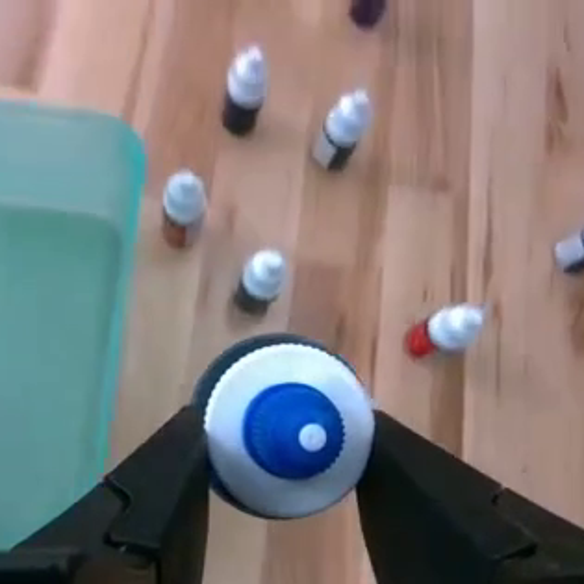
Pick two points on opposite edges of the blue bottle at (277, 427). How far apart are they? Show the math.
Actual size ≈ 2.6 cm
Edges: (206, 443), (371, 406)
Size in the image = √((371 − 206)² + (443 − 406)²) = 169 px
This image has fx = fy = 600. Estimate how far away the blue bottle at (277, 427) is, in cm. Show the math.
Depth = focal length × actual size ÷ size in the image = 600 × 2.6 ÷ 169 = 9.2 cm
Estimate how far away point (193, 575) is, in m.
0.079
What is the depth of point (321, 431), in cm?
8.5
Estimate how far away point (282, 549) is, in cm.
26.0
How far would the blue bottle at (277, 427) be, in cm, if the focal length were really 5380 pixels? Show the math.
Depth = focal length × actual size ÷ size in the image = 5380 × 2.6 ÷ 169 = 82.8 cm
